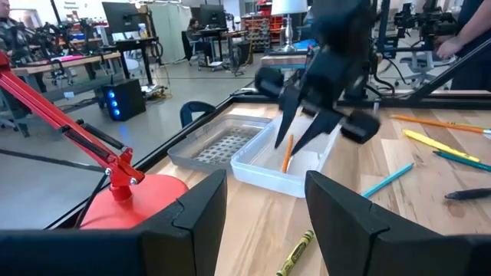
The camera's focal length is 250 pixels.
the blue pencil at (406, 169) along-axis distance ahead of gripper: 260 mm
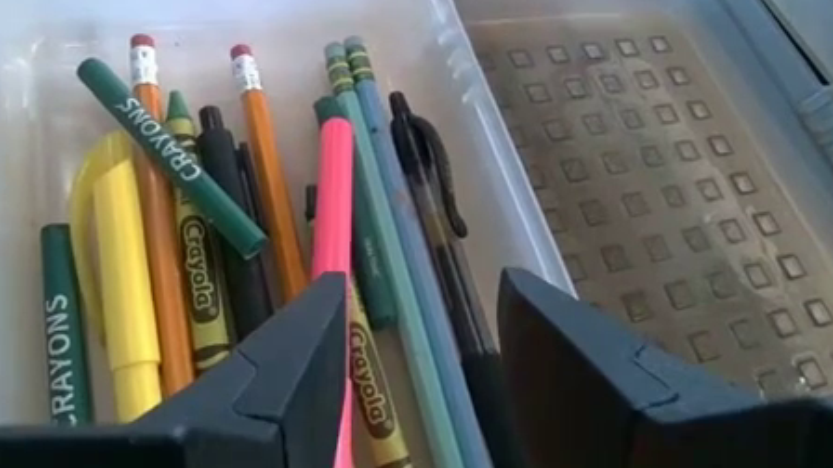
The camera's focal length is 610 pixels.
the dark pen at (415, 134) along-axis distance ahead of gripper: 94 mm
